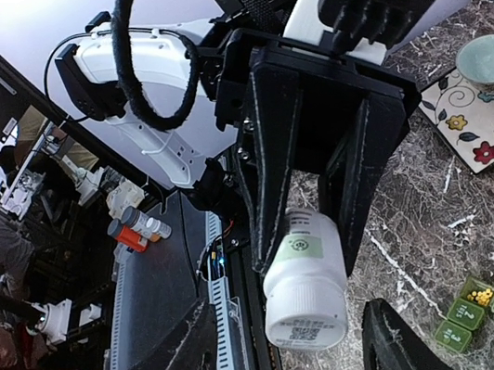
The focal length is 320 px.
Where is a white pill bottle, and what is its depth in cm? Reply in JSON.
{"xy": [306, 277], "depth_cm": 9.2}
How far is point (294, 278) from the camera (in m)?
0.092
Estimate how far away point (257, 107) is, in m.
0.122
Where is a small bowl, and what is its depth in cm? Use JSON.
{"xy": [489, 60], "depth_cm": 44.1}
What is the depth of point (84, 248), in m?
3.023
